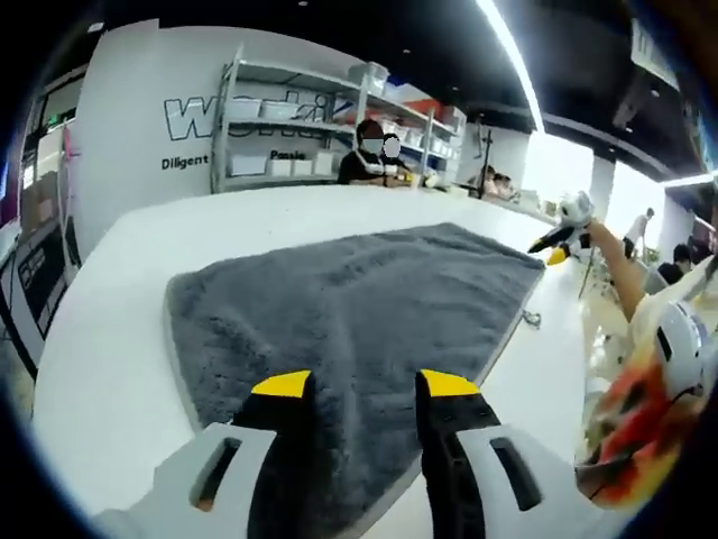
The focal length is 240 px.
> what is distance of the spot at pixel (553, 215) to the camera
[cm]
Its depth is about 299.8 cm.
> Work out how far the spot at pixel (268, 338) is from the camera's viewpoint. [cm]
Estimated at 18.6 cm.
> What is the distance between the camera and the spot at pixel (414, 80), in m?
Depth: 3.249 m.
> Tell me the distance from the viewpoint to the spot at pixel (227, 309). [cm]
The camera is 20.5 cm from the spot at pixel (227, 309).
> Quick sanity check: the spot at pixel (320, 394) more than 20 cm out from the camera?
No
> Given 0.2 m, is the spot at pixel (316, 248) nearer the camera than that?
No
